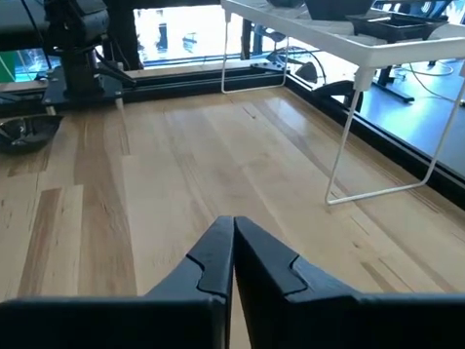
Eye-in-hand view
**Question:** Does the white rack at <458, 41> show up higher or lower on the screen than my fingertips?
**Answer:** higher

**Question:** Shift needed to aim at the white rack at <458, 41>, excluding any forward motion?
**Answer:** right by 19.2 cm and up by 6.8 cm

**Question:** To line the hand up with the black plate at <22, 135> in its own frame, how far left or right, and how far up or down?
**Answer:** left by 25.0 cm and down by 4.0 cm

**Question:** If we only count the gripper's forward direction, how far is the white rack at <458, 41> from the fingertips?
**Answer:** 17.7 cm

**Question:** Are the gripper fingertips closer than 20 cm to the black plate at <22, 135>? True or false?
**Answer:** false

